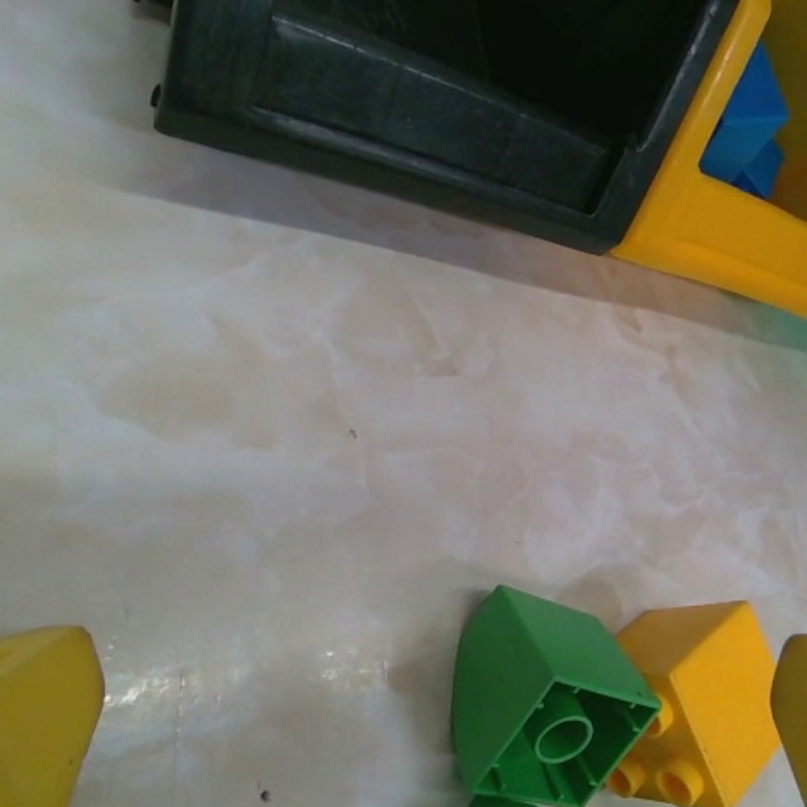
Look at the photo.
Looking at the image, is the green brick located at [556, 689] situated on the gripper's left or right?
right

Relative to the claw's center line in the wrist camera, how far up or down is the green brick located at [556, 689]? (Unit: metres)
down: 0.039 m

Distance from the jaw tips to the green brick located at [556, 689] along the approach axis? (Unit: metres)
0.031 m

